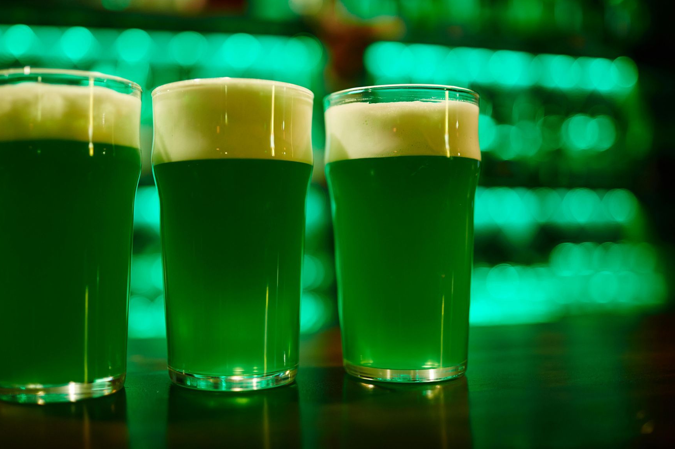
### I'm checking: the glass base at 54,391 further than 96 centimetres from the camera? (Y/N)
N

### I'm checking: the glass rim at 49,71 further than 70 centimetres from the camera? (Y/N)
N

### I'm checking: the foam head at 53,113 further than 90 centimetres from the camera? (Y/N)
N

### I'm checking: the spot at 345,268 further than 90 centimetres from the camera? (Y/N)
N

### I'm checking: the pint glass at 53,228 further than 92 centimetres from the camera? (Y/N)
N

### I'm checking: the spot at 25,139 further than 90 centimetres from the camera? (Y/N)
N

